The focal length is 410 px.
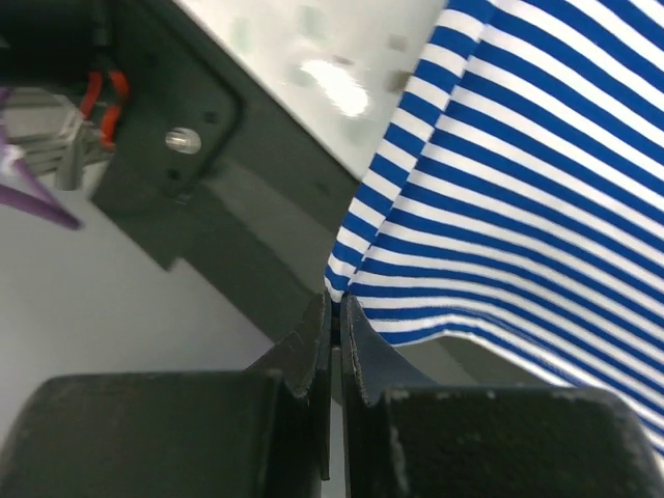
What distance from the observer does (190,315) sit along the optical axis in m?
0.265

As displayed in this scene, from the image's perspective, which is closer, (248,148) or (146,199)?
(248,148)

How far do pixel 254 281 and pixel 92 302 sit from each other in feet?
0.449

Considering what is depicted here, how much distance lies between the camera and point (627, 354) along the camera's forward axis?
7.79 inches

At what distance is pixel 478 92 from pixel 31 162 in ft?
0.855

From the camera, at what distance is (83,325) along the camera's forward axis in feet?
0.982

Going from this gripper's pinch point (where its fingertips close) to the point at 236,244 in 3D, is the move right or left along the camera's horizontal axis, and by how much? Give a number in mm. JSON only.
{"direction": "left", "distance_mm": 58}

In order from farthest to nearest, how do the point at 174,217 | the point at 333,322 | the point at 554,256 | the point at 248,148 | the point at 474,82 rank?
the point at 174,217
the point at 248,148
the point at 554,256
the point at 474,82
the point at 333,322

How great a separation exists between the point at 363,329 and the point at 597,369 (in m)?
0.164

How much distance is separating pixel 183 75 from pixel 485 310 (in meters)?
0.192

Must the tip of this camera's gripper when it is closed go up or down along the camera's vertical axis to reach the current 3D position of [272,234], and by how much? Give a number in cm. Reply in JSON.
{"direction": "up", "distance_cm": 2.9}

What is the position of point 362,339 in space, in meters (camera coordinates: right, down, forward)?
(0.005, 0.020, 0.098)

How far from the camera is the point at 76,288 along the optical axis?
0.288 m

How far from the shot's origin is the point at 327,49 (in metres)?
0.186

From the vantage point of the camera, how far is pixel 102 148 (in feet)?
0.768

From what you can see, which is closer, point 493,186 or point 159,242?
point 493,186

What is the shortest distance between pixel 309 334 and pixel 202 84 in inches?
6.13

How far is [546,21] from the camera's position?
15.2 centimetres

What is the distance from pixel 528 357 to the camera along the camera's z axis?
0.699 feet

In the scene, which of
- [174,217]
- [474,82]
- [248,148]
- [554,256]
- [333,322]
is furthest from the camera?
[174,217]

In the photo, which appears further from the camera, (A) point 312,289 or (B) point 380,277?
(A) point 312,289

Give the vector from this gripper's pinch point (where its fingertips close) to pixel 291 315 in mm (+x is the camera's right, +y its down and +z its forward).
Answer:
(-28, 18, 92)

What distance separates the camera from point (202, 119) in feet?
0.678

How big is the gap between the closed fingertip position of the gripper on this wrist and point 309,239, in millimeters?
78

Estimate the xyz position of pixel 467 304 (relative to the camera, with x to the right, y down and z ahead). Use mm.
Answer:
(64, 25, 204)

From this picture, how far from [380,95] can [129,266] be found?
0.191 meters

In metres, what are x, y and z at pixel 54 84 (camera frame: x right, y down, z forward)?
(-0.138, -0.083, 0.195)
